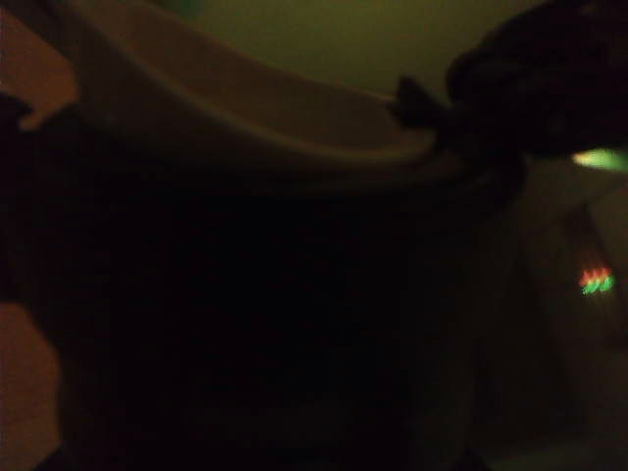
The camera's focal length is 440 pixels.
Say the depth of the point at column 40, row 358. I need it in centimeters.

Close to 39.4 cm.

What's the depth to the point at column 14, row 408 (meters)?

It's about 0.349 m away.

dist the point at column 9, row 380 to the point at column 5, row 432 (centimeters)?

It's about 3.9 cm.

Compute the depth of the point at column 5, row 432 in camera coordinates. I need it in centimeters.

33.4 cm.

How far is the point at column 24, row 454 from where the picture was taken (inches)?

Estimated at 13.6 in.

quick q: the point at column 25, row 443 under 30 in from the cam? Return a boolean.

True

